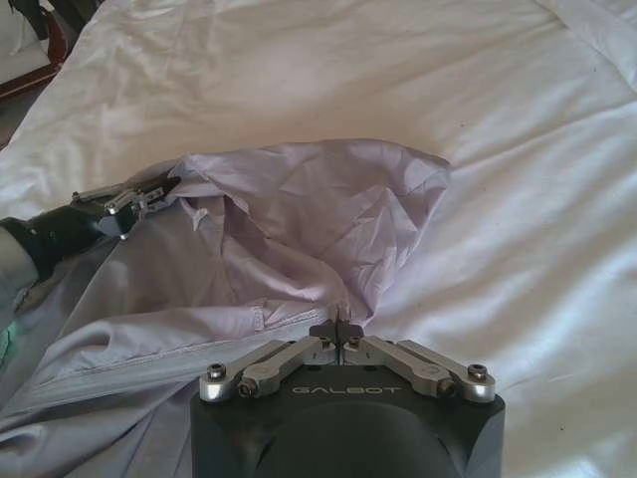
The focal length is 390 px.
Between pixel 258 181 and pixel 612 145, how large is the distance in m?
0.330

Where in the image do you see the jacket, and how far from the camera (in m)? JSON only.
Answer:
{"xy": [309, 225], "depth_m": 0.366}

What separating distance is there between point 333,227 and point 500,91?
24.9 centimetres

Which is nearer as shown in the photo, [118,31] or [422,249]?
[422,249]

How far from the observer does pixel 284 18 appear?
78.2 cm

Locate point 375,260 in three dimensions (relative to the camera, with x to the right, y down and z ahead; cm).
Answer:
(5.1, 1.5, 31.9)

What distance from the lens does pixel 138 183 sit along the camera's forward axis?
0.457 m

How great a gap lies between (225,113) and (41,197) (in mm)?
335

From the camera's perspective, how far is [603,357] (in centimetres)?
25.2

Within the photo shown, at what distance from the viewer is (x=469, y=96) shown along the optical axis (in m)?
0.434

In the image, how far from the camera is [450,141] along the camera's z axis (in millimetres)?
405

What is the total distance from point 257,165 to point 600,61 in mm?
375

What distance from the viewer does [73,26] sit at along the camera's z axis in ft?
8.040

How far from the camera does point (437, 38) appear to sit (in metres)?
0.543

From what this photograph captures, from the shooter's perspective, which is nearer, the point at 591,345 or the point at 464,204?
the point at 591,345

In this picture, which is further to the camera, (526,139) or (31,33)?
(31,33)

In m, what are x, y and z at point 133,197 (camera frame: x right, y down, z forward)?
(-0.197, -0.049, 0.426)

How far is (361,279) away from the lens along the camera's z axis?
314mm
